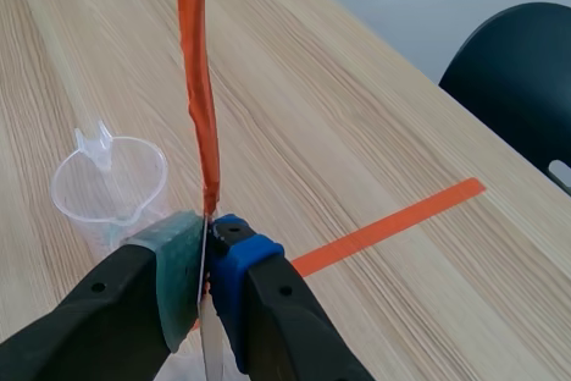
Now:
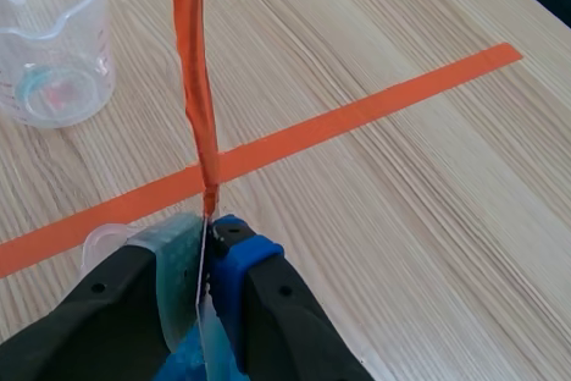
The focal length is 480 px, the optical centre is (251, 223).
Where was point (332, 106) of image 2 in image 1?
[330, 239]
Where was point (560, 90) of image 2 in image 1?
[516, 216]
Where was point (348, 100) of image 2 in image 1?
[343, 234]
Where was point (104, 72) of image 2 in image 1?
hidden
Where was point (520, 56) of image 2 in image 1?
[484, 188]
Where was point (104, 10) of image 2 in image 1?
[165, 194]
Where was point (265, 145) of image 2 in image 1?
hidden
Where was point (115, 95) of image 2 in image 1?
hidden
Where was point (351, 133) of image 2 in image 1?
[344, 261]
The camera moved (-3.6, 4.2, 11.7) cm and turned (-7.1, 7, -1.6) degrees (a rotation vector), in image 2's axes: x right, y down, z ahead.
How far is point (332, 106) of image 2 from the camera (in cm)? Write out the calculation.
Same point in image 1: (330, 239)
Lens distortion: small
With the camera's turn undone = (330, 239) rotated by (7.1, -7, 1.6) degrees = (271, 181)
Disparity in y = 181 - 106 = 75 px
Pixels from centre = 181 - 223 = -42 px
Depth = (focal length * move down - pixels from centre * move ahead) / disparity = (480 * 4.2 - (-42) * 11.7) / 75 = (2016 - (-491.4)) / 75 = 2507.4 / 75 = 33.4 cm
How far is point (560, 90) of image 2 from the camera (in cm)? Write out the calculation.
Same point in image 1: (516, 216)
Lens distortion: small
With the camera's turn undone = (516, 216) rotated by (7.1, -7, 1.6) degrees = (447, 164)
Disparity in x = 447 - 560 = -113 px
Pixels from centre = 447 - 251 = 196 px
Depth = (focal length * move right - pixels from centre * move ahead) / disparity = (480 * (-3.6) - 196 * 11.7) / (-113) = (-1728 - 2293.2) / (-113) = -4021.2 / (-113) = 35.6 cm
